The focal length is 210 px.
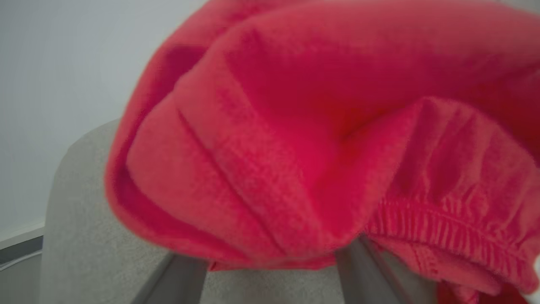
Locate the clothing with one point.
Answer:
[295,126]

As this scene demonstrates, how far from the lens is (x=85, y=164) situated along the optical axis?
194 millimetres
